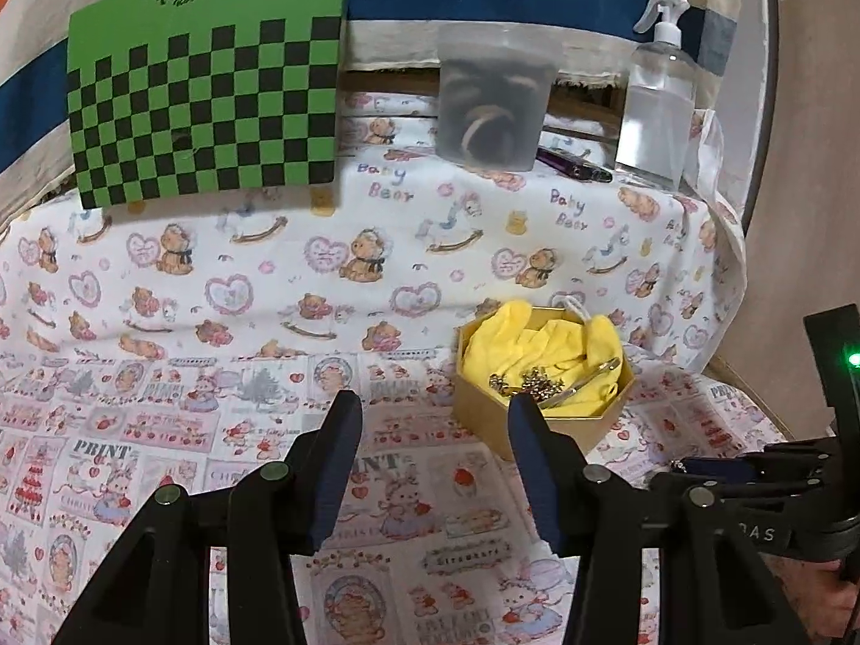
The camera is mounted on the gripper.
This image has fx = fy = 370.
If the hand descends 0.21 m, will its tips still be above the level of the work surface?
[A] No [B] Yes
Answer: [A]
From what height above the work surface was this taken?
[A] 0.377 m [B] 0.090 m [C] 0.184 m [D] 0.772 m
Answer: [C]
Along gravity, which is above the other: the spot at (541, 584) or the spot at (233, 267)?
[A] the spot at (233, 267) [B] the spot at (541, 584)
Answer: [A]
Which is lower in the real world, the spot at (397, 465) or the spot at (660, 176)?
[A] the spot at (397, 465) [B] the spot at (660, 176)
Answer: [A]
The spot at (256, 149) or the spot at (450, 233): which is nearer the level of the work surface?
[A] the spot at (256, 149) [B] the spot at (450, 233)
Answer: [B]
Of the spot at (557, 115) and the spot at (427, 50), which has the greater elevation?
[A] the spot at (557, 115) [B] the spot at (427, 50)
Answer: [B]
